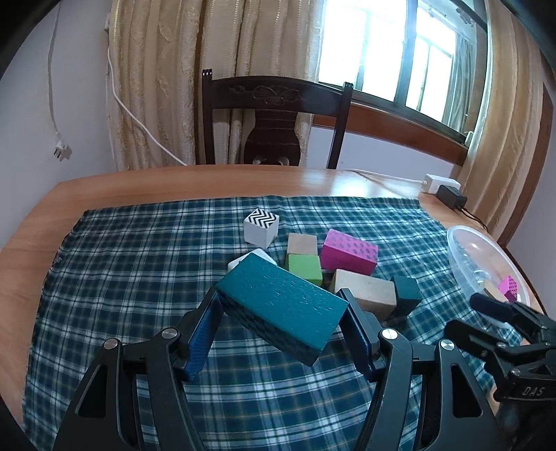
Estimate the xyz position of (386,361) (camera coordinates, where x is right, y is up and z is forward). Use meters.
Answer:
(0.040, -0.048, 0.063)

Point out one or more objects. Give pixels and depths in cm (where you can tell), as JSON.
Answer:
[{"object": "black adapter", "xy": [451, 196], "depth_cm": 41.7}, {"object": "wooden table", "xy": [173, 184], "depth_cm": 34.5}, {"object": "dark wooden chair", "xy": [274, 121], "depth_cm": 51.7}, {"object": "white power strip", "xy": [439, 182], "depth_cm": 44.6}, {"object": "blue-green plaid cloth", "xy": [139, 260], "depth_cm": 20.4}, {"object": "dark-framed window", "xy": [399, 62]}]

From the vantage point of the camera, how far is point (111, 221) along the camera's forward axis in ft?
0.81

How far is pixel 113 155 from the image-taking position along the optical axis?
56.1 cm

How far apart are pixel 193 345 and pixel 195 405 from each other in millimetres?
89

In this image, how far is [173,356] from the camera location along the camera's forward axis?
0.213ft

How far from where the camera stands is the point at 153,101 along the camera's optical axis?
1.688 feet

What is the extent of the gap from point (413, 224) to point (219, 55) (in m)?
0.63

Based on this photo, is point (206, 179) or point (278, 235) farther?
point (206, 179)

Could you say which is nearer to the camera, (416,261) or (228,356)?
(228,356)

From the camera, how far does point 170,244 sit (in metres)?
0.23

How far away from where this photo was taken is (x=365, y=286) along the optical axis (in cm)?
17.5

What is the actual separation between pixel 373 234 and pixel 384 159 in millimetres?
681

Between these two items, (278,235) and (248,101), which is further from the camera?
(248,101)

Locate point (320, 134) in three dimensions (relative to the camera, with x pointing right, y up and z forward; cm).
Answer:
(15.8, 37.7, 73.0)

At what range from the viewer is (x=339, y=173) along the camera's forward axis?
18.39 inches

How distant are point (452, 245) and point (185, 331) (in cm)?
32.8

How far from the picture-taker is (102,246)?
20.8 centimetres
